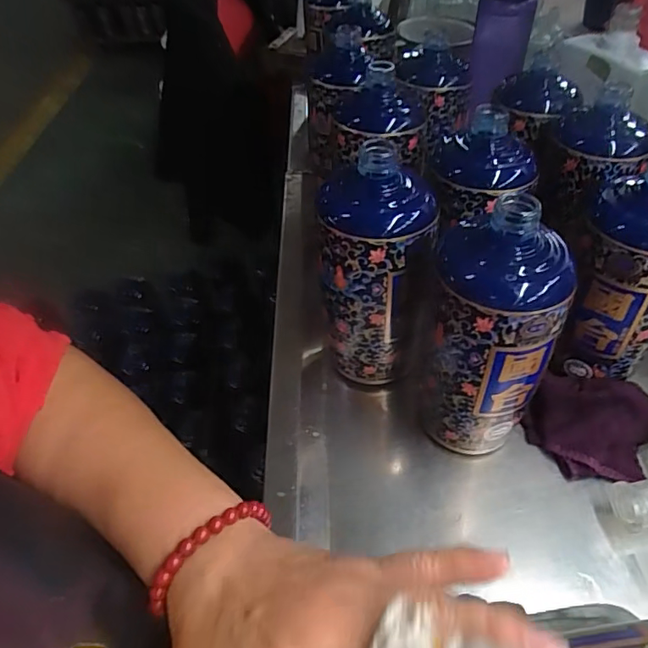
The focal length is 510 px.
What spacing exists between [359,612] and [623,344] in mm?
263

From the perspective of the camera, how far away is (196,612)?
0.219m

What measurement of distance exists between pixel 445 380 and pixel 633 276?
0.441ft

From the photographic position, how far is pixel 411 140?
41.8 cm

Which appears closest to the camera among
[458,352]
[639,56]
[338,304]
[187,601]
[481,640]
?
[481,640]

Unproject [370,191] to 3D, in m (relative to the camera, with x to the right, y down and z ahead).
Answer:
(0.030, -0.083, 0.316)

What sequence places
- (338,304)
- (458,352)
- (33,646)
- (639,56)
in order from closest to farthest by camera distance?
(33,646) → (458,352) → (338,304) → (639,56)

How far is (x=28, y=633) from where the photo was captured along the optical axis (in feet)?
0.655

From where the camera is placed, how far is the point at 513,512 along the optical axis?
13.61 inches

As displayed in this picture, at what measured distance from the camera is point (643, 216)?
304 millimetres

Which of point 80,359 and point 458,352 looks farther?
point 80,359

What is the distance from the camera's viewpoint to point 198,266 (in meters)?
1.303

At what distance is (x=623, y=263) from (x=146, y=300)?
106.9cm

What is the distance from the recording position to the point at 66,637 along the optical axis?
0.210 metres

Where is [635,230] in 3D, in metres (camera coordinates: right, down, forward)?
(0.198, -0.059, 0.307)

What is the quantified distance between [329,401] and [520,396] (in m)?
0.156

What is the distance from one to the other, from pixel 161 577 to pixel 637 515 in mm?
276

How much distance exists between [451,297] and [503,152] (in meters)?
0.142

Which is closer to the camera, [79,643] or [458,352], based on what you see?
[79,643]

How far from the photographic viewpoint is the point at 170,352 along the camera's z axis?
1068 millimetres

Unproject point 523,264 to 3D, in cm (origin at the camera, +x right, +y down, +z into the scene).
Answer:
(10.9, -3.3, 26.9)

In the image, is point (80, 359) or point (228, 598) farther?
point (80, 359)

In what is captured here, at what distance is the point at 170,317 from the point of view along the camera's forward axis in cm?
114.7
